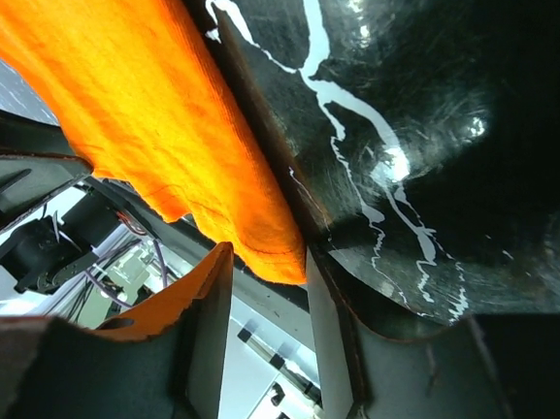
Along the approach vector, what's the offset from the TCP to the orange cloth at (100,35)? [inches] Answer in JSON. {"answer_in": 1.1}
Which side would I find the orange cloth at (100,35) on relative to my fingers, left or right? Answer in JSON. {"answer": "left"}
